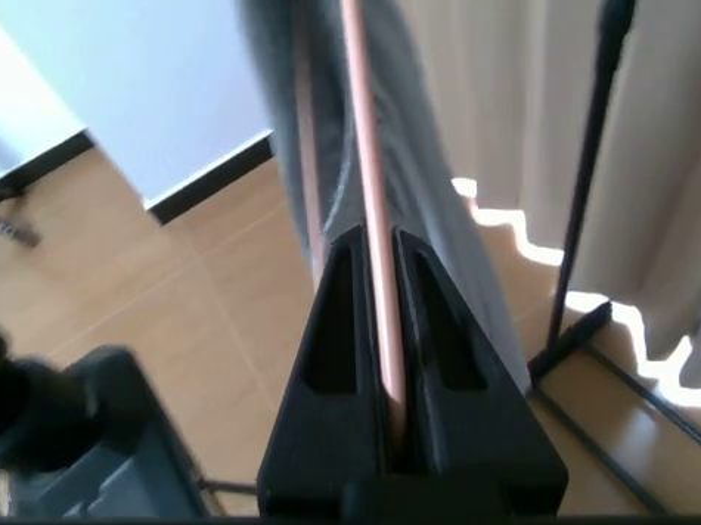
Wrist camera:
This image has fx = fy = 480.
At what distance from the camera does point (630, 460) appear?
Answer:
approx. 97.1 centimetres
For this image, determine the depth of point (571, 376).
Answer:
approx. 109.1 centimetres
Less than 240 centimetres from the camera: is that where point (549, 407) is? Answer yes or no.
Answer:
yes
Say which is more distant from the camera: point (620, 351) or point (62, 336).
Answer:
point (62, 336)
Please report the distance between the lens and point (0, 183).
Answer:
approx. 234.1 centimetres
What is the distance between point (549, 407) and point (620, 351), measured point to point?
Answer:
approx. 20.4 centimetres
